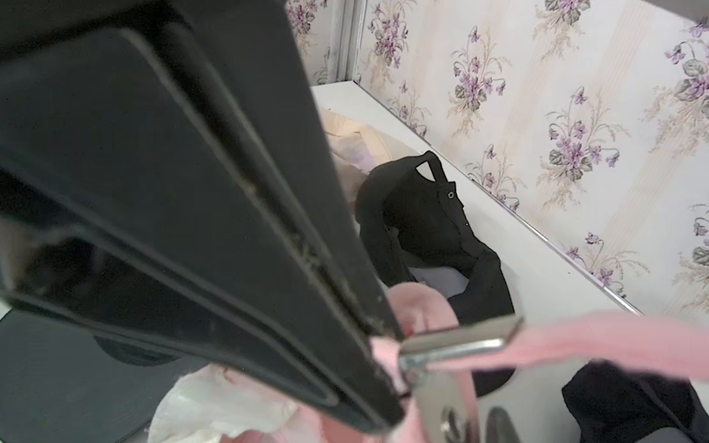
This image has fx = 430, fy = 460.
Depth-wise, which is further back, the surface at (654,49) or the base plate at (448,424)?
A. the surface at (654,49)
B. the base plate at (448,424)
A.
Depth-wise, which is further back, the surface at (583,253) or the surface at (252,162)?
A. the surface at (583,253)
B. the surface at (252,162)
A.
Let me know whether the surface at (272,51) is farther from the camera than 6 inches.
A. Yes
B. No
B.
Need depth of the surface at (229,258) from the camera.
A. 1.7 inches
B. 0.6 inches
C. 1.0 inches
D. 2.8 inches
D.
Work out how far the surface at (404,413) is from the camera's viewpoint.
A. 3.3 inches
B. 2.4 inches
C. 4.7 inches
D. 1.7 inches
A.
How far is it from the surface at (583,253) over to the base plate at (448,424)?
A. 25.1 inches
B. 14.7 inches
A.
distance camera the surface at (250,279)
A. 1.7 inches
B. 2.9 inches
B.
